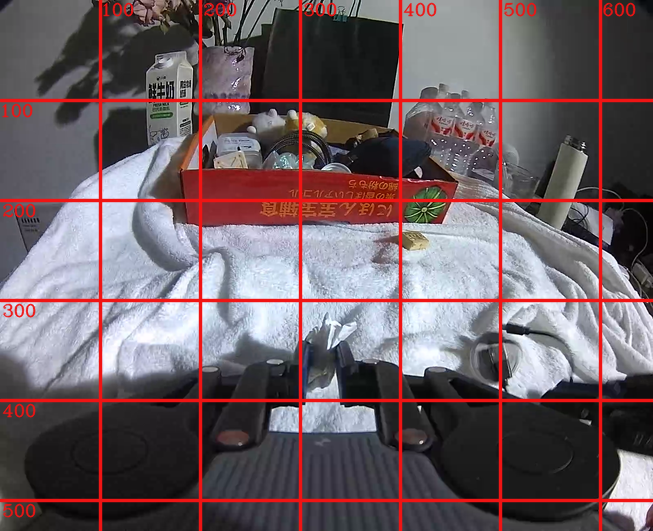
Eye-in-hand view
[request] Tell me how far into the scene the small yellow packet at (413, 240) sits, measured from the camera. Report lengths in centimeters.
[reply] About 32.0 centimeters
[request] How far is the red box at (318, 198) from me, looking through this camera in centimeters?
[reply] About 31.8 centimeters
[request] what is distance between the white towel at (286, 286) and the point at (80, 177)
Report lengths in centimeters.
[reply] About 84.6 centimeters
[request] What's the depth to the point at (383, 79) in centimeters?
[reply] About 47.7 centimeters
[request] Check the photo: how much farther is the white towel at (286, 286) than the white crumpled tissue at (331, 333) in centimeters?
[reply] About 9.3 centimeters
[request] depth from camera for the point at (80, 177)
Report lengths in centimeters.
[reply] About 64.4 centimeters
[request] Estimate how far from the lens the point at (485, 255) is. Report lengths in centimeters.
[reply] About 34.1 centimeters
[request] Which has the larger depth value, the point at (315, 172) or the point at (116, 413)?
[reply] The point at (315, 172)
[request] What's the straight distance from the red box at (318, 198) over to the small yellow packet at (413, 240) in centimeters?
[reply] About 11.1 centimeters
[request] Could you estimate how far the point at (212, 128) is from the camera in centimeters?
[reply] About 40.9 centimeters
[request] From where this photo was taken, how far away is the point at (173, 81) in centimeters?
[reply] About 41.0 centimeters
